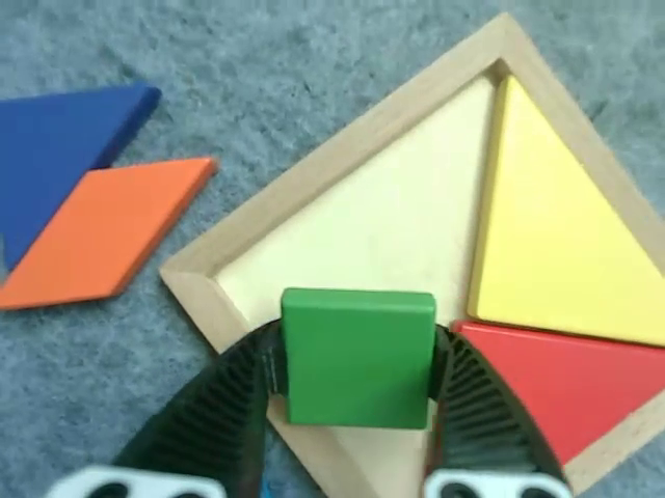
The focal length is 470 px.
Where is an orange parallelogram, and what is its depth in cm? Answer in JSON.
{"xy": [110, 233], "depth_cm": 12.8}
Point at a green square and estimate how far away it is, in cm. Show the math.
Position in the image: (358, 358)
Edges: (286, 355), (431, 360)
Size in pixels = √((431 - 286)² + (360 - 355)²) = 145 px
True size ≈ 3.5 cm
Depth = focal length · true size / size in pixels = 470 · 3.5 / 145 = 11.3 cm
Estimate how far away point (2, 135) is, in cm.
12.8
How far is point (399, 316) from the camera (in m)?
0.108
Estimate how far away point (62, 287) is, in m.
0.128
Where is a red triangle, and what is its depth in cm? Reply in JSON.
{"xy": [560, 379], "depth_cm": 12.9}
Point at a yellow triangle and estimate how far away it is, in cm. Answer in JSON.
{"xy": [560, 238], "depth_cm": 13.0}
